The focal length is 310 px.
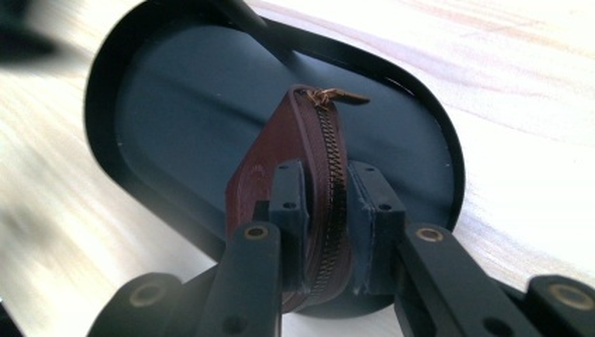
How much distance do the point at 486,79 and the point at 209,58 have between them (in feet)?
0.64

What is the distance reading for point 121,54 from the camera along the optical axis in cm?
26.7

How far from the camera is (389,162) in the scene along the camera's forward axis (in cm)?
18.5

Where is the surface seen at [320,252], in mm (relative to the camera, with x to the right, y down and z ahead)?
(8, 27, 99)

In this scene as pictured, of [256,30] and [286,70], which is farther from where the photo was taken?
[286,70]

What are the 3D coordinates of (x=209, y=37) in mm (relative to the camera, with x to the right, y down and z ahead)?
(-71, -106, 247)

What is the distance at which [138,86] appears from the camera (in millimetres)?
271

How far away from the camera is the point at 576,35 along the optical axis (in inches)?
6.28

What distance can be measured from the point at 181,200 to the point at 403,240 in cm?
20.4

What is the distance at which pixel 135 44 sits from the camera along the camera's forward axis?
270 millimetres

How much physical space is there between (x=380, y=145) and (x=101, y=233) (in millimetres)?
250

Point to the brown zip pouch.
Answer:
(281, 150)

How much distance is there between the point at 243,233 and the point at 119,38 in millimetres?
262

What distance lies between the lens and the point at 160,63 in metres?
0.26

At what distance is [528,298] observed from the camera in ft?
0.19

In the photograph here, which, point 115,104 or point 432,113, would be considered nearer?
point 432,113

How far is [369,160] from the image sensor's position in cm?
18.9

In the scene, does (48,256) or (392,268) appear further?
(48,256)
